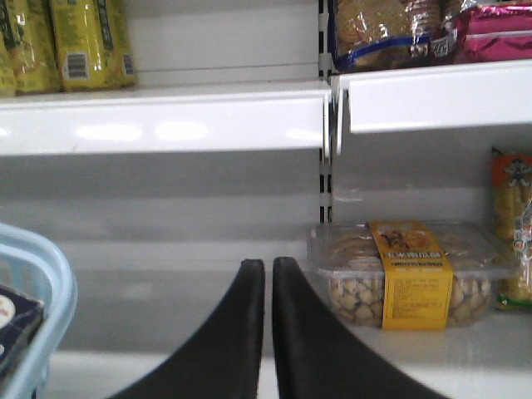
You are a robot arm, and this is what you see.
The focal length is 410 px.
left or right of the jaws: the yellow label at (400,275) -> right
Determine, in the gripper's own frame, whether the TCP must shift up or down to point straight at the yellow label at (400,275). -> down
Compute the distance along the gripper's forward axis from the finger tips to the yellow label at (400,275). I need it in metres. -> 0.285
